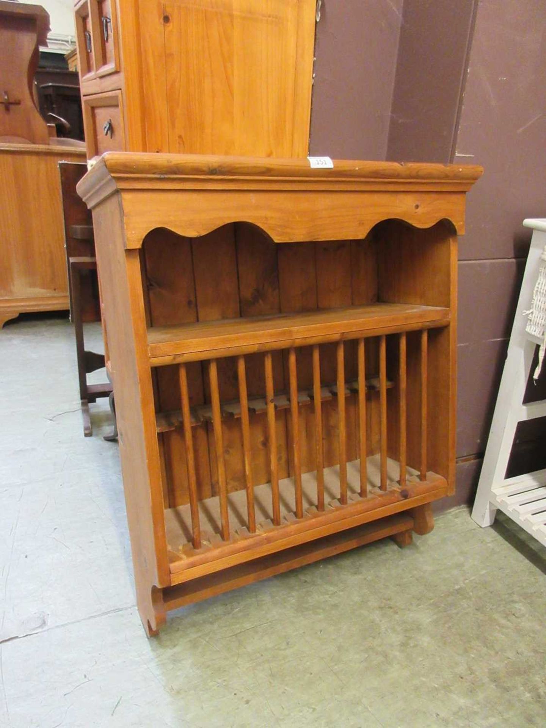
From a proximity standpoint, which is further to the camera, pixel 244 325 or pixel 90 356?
pixel 90 356

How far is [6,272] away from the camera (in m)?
3.81

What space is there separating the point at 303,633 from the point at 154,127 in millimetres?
1204

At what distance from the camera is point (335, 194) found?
1034mm

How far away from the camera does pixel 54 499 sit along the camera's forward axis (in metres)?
1.74

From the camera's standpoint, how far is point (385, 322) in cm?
118

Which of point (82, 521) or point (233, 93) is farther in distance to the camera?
point (82, 521)

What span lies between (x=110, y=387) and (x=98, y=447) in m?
0.43

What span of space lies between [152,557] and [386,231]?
3.33 ft

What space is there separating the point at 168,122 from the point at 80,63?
1056 millimetres

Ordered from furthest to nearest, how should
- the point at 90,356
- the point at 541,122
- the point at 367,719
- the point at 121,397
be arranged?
the point at 90,356
the point at 541,122
the point at 121,397
the point at 367,719

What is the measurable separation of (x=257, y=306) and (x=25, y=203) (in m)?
3.13

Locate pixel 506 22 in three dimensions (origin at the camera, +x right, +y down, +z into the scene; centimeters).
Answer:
(59, -86, 128)

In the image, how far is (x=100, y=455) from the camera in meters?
2.06

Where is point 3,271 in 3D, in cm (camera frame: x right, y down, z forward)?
(-201, -69, 380)

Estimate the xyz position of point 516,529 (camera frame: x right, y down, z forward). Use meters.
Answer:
(0.75, 0.51, 1.56)

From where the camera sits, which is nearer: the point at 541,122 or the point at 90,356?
the point at 541,122

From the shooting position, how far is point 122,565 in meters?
1.42

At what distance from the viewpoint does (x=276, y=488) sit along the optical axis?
1145 mm

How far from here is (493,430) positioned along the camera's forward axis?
154 cm

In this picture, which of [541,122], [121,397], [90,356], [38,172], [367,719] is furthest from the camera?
[38,172]

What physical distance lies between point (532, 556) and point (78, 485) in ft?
4.89

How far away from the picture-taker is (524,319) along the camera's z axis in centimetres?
145
